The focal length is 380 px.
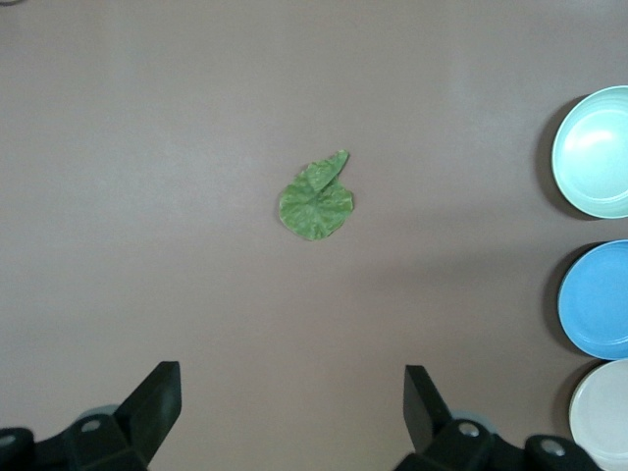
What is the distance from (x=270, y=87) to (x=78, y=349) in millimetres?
540

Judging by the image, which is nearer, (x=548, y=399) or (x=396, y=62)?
(x=396, y=62)

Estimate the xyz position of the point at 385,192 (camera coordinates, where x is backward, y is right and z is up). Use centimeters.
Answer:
(-61.2, 10.9, 7.5)

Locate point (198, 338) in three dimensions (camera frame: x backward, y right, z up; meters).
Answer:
(-0.638, -0.199, -0.165)

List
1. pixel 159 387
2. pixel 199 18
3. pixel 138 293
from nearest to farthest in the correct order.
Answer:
pixel 159 387, pixel 199 18, pixel 138 293

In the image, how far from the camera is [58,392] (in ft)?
2.125

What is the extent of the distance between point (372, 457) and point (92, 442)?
66.5 cm

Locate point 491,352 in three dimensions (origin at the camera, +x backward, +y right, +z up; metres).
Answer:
(-0.640, 0.295, -0.191)

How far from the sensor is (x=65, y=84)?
1.939ft

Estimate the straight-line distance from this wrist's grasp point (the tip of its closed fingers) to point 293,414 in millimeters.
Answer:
544

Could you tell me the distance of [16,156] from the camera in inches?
23.74

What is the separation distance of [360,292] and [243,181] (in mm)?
263

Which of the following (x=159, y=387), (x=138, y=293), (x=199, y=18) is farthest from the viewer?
(x=138, y=293)

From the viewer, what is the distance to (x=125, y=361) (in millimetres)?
642

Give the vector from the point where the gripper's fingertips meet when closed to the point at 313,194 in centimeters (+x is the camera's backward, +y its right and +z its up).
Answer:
(-44.2, 0.5, 13.4)

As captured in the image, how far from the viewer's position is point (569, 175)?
59.0 centimetres

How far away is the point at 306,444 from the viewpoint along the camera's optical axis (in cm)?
65.8

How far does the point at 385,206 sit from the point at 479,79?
0.245m

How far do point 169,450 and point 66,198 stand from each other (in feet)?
1.520

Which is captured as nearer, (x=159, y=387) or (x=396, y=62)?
(x=159, y=387)

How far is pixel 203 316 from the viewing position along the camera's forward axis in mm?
634

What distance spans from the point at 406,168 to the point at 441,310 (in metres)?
0.242

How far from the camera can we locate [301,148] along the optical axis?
60.3 centimetres

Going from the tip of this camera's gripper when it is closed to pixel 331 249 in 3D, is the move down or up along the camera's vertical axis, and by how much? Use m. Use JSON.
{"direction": "up", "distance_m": 0.046}

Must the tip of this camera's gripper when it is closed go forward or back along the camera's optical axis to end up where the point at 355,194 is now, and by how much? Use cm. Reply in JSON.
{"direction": "forward", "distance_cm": 44.8}

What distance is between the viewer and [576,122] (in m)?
0.581

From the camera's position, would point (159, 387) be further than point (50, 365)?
No
